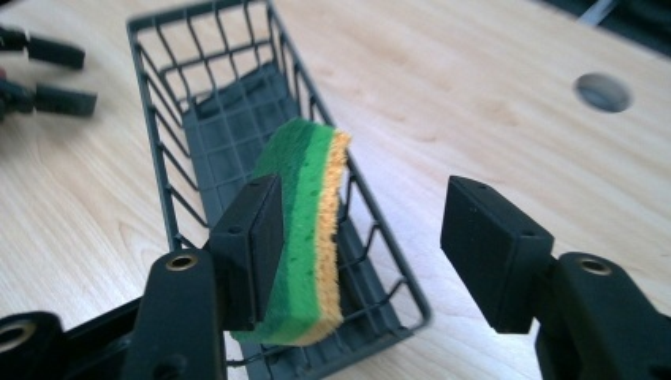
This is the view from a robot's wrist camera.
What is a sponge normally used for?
Cleaning and scrubbing
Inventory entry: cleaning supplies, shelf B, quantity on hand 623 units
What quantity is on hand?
623 units
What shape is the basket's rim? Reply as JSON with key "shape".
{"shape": "rectangular"}
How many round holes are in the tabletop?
One
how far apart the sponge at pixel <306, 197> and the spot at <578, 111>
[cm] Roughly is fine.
30 cm
